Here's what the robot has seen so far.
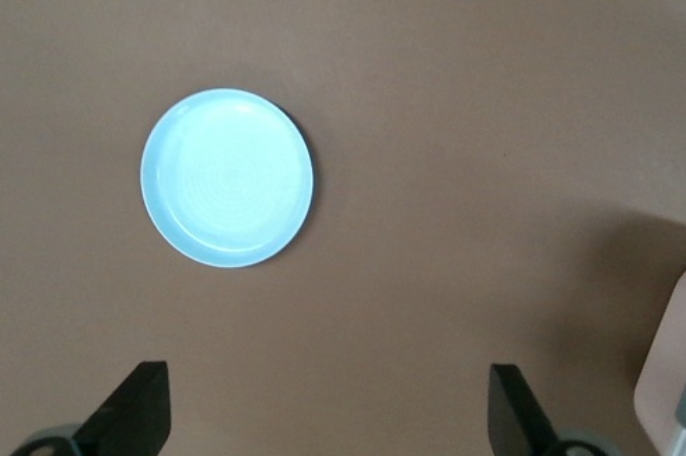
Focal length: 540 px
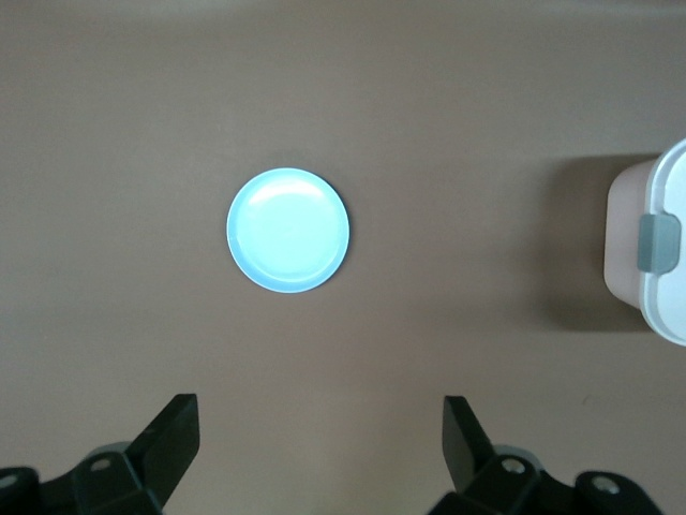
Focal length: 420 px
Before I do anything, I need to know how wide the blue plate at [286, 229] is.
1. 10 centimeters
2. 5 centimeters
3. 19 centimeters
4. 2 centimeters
3.

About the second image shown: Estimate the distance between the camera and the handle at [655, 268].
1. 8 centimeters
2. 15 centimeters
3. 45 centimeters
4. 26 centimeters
3.

